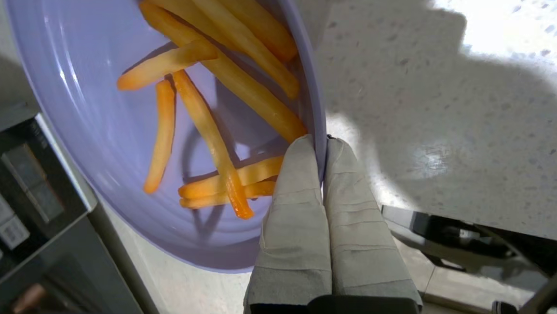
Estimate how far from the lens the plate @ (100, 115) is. 20.2 centimetres
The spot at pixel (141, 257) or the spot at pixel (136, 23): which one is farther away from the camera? The spot at pixel (141, 257)
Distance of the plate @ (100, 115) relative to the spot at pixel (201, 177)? 7.8 centimetres
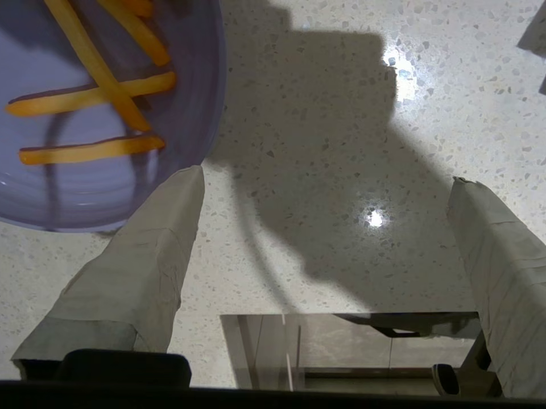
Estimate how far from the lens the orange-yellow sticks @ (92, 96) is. 19.1 centimetres
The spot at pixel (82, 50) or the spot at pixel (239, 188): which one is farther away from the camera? The spot at pixel (239, 188)
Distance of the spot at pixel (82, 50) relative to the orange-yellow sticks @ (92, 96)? 2.3 centimetres
